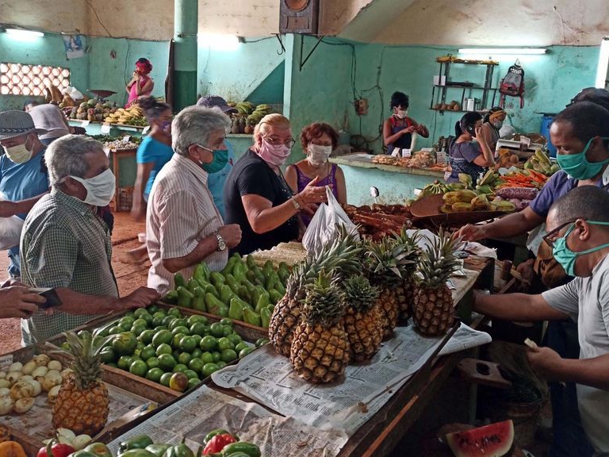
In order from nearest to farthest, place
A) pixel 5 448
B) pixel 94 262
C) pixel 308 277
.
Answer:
1. pixel 5 448
2. pixel 308 277
3. pixel 94 262

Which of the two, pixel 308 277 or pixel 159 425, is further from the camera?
pixel 308 277

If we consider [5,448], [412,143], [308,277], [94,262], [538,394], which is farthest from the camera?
[412,143]

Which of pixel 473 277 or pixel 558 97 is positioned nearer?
pixel 473 277

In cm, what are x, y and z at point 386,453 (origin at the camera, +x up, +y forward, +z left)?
(-79, 201, -29)

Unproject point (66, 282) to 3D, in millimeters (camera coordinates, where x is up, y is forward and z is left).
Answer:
(-257, 2848, 1142)

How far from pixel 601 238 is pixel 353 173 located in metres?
7.43

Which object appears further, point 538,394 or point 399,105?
point 399,105

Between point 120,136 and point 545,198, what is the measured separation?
935 cm

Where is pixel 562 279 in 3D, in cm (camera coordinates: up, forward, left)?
(-34, 372, -170)

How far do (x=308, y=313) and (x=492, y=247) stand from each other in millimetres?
3866

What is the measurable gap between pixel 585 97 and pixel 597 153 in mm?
2152

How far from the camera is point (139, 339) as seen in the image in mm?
2507

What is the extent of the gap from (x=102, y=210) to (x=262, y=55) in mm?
8304

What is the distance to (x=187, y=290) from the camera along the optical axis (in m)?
3.00

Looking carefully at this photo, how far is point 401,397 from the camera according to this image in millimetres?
2139

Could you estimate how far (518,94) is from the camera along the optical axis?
1122 cm

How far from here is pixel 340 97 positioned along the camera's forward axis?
12.6 metres

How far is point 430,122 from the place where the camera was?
12365mm

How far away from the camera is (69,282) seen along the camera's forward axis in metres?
2.88

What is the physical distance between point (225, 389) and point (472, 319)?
6.92 feet

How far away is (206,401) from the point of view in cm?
202

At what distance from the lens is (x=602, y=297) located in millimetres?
2321
